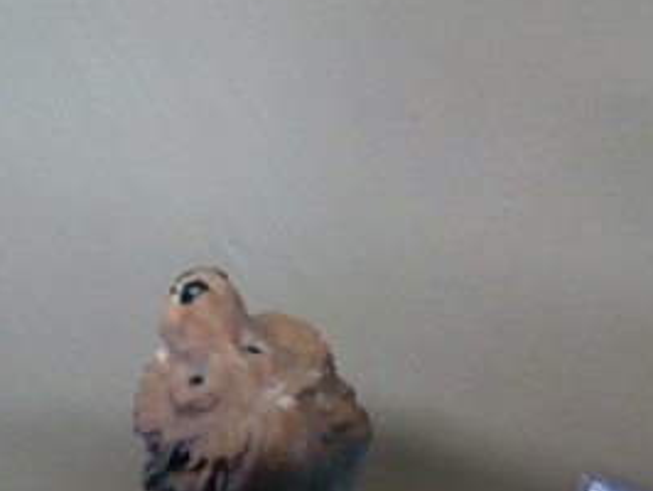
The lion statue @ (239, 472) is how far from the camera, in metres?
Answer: 0.123
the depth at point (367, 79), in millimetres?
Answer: 263
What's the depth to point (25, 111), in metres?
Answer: 0.254
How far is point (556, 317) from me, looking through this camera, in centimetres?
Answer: 26.8
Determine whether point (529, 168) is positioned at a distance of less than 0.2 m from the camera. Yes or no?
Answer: no
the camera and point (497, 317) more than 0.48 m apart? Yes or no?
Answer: no
